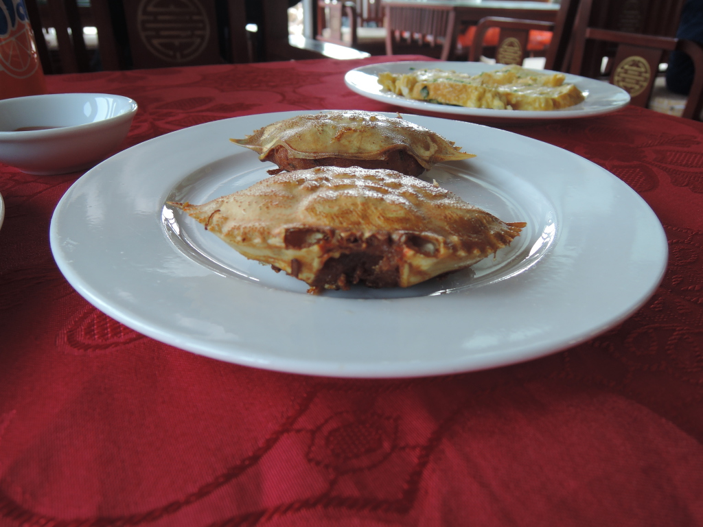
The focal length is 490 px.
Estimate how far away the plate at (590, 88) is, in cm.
44.7
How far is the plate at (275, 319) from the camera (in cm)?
23.8
